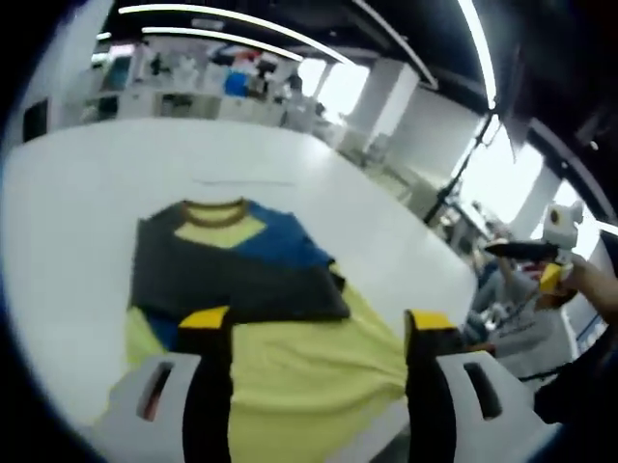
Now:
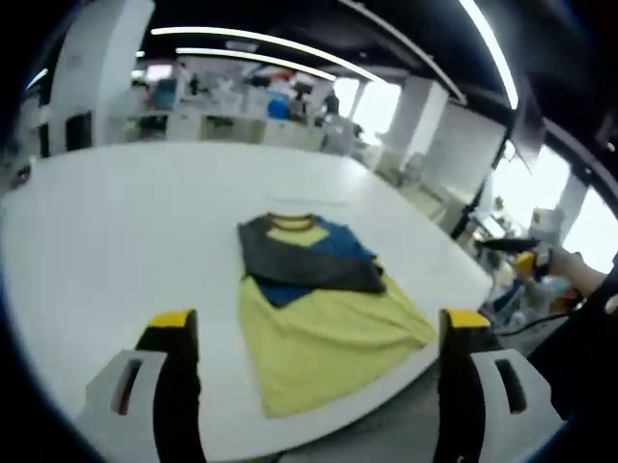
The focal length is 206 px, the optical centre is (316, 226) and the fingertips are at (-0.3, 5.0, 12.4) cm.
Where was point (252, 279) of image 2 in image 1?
[140, 310]
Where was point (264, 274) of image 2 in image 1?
[156, 304]
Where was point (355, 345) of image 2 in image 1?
[301, 412]
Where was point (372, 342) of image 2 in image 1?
[329, 406]
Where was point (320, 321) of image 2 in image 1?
[240, 379]
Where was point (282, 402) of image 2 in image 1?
out of view
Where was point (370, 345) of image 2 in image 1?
[327, 410]
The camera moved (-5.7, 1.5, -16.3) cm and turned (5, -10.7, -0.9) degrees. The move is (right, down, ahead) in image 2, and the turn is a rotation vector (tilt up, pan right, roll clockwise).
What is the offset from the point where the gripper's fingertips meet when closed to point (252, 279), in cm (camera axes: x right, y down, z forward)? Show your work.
Match in image 1: (140, 310)
Lens distortion: too large to triangulate
Depth ≈ 33.9 cm
Right of the camera ≈ -11.2 cm
Down from the camera ≈ 9.1 cm
Offset = (right, down, depth) - fingertips = (-11.2, 9.1, 33.9) - (-0.3, 5.0, 12.4) = (-10.9, 4.1, 21.5) cm
Between the fingers? no
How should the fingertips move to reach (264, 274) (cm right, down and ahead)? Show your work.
Match in image 1: (156, 304)
Lens distortion: too large to triangulate
Depth ≈ 35.1 cm
Right of the camera ≈ -9.4 cm
Down from the camera ≈ 8.4 cm
Offset = (right, down, depth) - fingertips = (-9.4, 8.4, 35.1) - (-0.3, 5.0, 12.4) = (-9.1, 3.4, 22.7) cm
Between the fingers? no
